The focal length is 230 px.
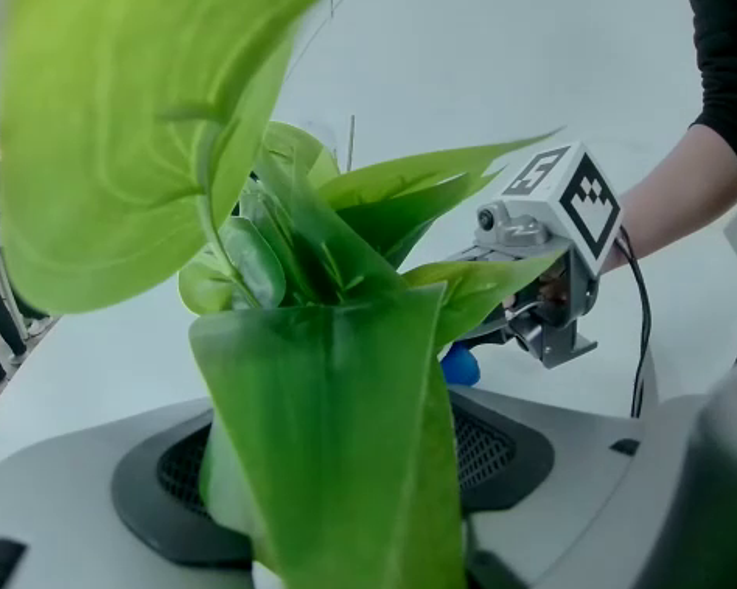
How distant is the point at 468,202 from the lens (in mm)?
647

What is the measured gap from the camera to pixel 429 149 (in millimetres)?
749

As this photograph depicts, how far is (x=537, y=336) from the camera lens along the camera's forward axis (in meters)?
0.159

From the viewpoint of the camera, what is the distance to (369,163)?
41.43 inches
